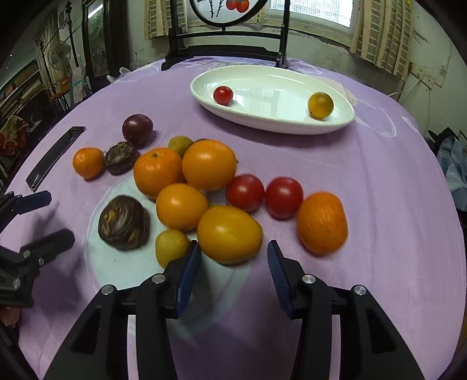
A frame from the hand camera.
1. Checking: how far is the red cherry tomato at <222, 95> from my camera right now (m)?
0.214 m.
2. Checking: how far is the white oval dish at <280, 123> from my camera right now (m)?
0.160 m.
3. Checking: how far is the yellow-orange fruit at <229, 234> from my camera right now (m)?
0.102 m.
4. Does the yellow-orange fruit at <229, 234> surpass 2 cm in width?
Yes.
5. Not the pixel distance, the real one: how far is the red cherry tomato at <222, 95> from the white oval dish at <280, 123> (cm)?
10.5 cm.
